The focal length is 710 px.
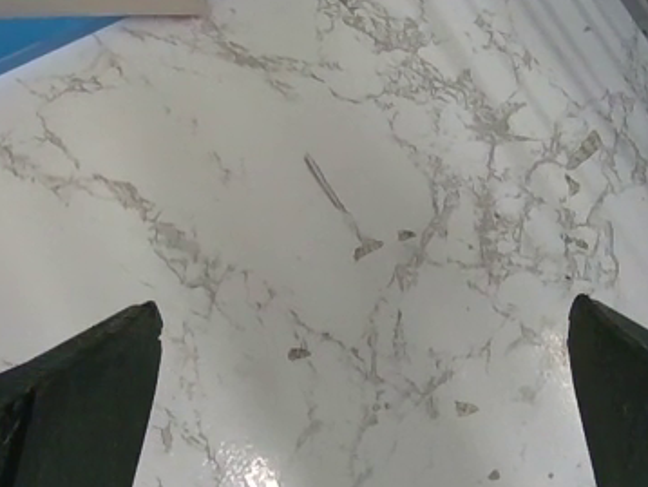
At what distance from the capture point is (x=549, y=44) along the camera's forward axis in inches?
14.90

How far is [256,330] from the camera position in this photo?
0.350 m

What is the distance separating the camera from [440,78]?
37.5 cm

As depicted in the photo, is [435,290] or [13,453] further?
[435,290]

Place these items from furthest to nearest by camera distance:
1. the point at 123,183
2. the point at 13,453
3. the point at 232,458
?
the point at 123,183 > the point at 232,458 > the point at 13,453

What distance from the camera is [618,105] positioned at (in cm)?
37.2

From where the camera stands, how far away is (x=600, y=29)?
38.0cm

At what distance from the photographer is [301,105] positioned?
373mm

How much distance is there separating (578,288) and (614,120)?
0.311 ft

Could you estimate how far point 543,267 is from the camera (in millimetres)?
355

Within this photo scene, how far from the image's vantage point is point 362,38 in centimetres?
38.0

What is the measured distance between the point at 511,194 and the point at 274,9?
0.529ft

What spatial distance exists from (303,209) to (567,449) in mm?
175

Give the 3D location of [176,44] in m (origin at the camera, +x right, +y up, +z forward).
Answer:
(-0.078, 0.106, 0.380)

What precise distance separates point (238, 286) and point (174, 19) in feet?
0.490

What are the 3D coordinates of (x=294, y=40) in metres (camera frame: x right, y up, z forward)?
(-0.016, 0.109, 0.380)

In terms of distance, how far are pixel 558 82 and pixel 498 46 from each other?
3.8cm

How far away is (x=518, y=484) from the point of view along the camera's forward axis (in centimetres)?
33.5

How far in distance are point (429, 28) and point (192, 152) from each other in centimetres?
14.4

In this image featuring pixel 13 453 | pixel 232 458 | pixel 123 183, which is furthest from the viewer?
pixel 123 183

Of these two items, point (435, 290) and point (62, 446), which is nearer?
point (62, 446)

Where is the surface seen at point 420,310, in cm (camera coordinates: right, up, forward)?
(4.8, -3.3, 35.1)
